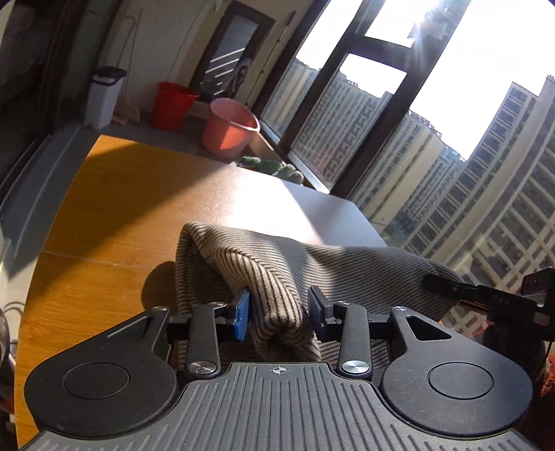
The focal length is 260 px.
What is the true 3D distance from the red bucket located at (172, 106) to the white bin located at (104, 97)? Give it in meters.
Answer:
0.55 meters
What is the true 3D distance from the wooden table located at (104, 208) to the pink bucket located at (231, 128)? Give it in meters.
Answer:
1.61 meters
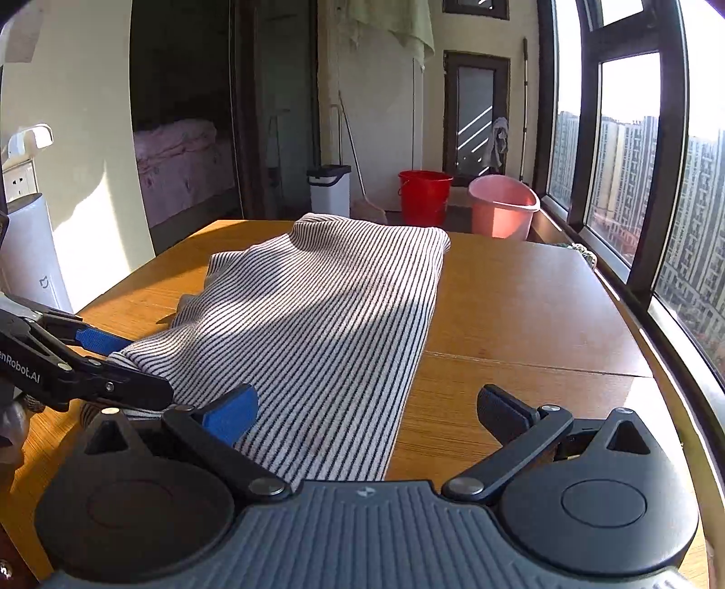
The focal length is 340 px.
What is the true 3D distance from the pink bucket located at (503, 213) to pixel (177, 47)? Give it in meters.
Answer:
1.91 meters
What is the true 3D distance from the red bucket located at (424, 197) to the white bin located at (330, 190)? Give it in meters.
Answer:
0.56 meters
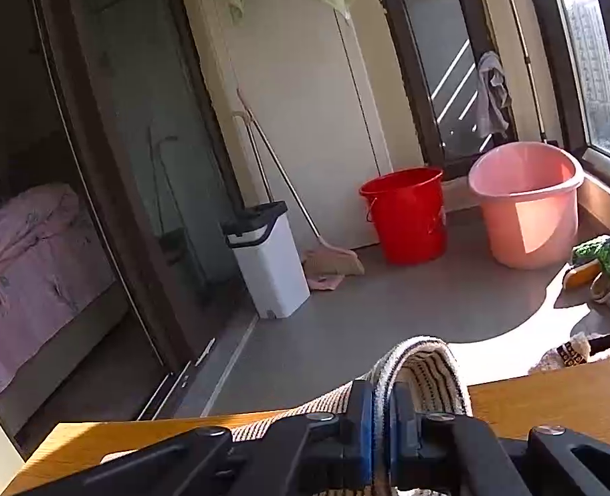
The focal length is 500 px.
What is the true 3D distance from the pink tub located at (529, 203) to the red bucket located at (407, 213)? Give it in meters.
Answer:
0.50 meters
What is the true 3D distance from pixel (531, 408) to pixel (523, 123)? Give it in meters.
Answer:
1.97 meters
